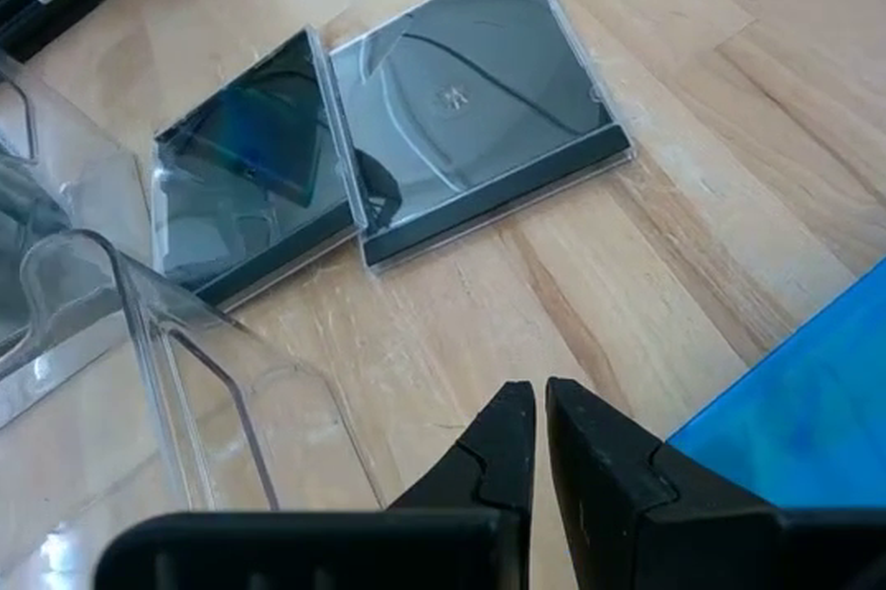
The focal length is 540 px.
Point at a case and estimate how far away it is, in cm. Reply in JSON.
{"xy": [483, 119], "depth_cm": 25.2}
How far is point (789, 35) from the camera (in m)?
0.216
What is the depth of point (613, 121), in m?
0.225
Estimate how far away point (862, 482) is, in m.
0.157
